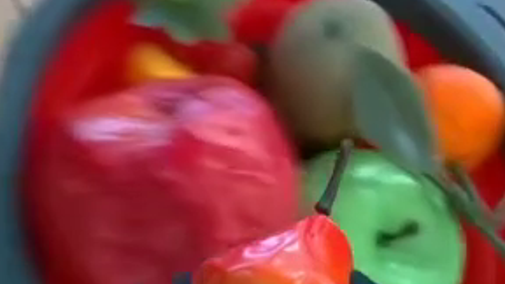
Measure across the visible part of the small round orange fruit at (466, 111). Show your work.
Real size ≈ 3.8 cm
Opposite edges: (451, 63), (483, 162)
Apparent size = √((483 − 451)² + (162 − 63)²) = 104 px
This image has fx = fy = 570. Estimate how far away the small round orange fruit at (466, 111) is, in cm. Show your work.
Distance = focal length × real size ÷ apparent size = 570 × 3.8 ÷ 104 = 20.8 cm
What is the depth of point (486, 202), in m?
0.215
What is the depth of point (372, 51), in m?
0.184
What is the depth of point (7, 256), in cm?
14.1
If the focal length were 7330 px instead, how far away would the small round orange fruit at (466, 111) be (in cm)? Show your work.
Distance = focal length × real size ÷ apparent size = 7330 × 3.8 ÷ 104 = 267.8 cm
